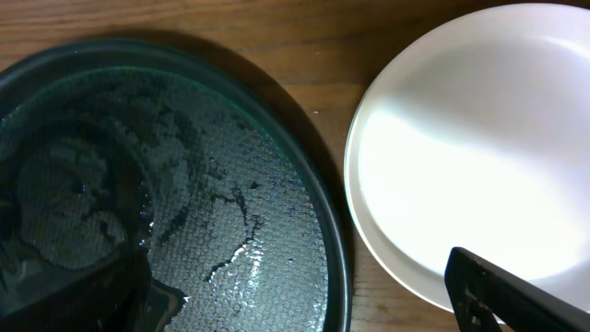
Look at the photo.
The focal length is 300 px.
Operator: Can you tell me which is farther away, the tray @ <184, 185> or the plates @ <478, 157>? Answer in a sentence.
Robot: The tray is farther.
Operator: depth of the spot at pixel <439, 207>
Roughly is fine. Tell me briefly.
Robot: 8 in or so.
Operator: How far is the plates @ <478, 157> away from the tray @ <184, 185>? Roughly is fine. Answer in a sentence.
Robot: I'd say 8 in.
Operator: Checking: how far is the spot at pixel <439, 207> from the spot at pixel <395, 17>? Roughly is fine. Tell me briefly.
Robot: Roughly 5 in.
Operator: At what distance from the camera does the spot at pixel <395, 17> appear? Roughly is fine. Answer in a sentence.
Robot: The camera is 8 in from the spot at pixel <395, 17>.
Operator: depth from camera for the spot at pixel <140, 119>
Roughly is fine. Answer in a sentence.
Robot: It's 9 in away.
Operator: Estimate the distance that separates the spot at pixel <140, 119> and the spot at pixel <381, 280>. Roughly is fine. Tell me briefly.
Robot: Best guess: 9 in.
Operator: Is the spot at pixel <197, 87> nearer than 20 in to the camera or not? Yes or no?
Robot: Yes
